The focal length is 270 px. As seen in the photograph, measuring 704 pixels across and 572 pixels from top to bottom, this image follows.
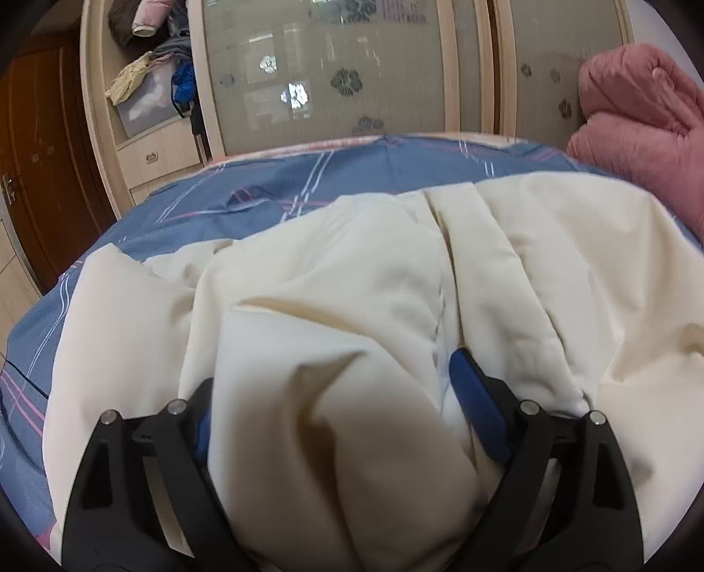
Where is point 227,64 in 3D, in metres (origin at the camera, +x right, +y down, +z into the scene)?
(-0.389, -0.671, 0.574)

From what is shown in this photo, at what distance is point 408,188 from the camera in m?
0.348

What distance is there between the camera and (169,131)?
728 mm

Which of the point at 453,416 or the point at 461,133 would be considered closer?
the point at 453,416

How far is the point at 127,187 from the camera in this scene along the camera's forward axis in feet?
2.756

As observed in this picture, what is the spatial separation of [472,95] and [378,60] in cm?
33.3

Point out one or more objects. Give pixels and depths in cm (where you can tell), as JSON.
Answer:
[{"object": "brown door", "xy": [40, 154]}, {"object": "blue plaid bed sheet", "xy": [273, 185], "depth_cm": 33.7}, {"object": "large cream garment", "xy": [352, 273]}, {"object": "rolled pink quilt", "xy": [638, 119]}]

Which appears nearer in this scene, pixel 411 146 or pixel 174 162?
pixel 411 146

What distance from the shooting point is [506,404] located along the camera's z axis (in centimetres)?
6.4

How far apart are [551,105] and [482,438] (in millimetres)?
1132

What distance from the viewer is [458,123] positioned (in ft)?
2.360

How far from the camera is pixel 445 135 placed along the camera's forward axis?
2.258 feet

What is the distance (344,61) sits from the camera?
0.609 metres

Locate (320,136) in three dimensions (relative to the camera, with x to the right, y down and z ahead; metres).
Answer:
(-0.101, -0.452, 0.765)

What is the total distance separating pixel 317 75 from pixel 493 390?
2.854 feet

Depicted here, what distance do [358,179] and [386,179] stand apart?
43 millimetres

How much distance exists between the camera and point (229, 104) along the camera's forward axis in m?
0.663
